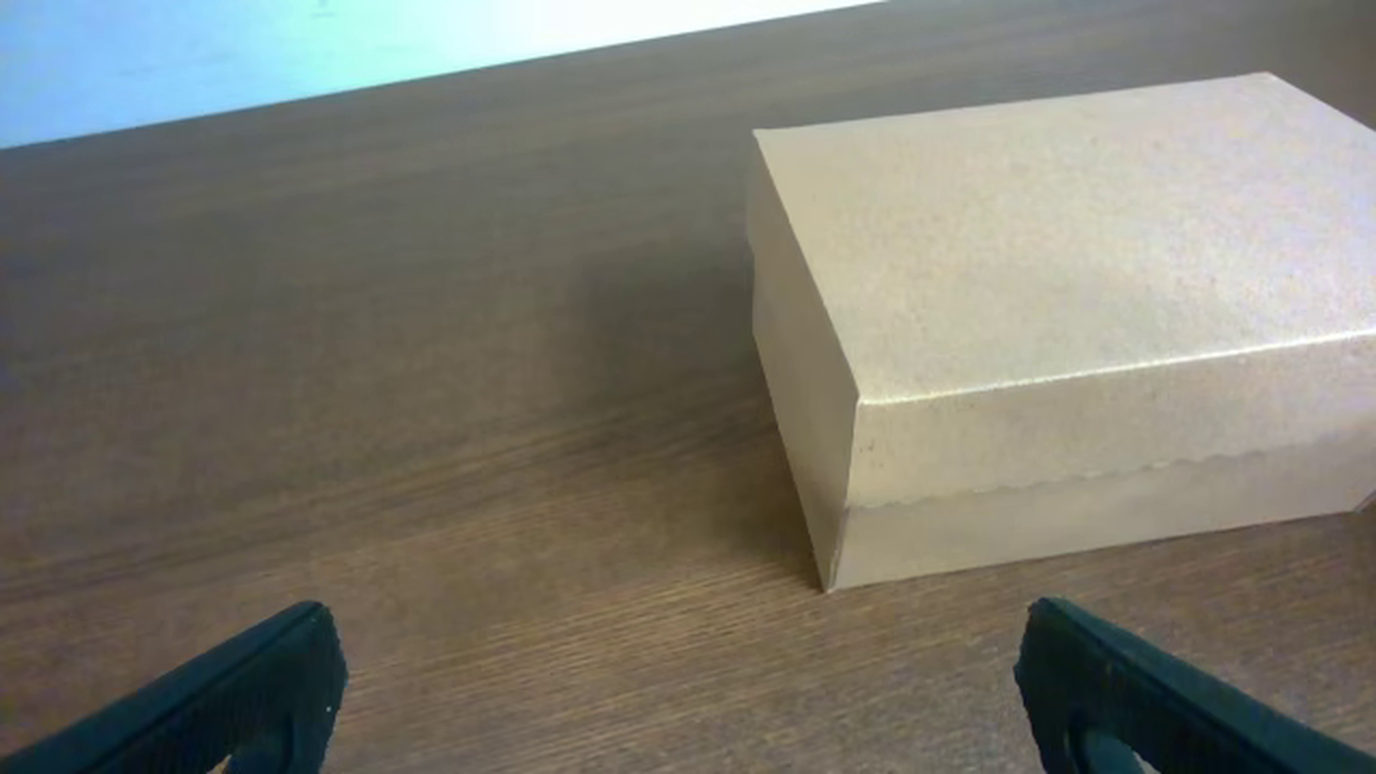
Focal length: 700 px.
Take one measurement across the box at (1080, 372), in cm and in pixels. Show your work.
Actual size ≈ 15.9 cm
Edge pixels: (1049, 98), (1100, 547)
Apparent size = √((1100 - 1049)² + (547 - 98)²) = 452 px
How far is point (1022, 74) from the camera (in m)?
0.490
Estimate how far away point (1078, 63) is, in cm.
49.5
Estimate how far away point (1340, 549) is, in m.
0.239
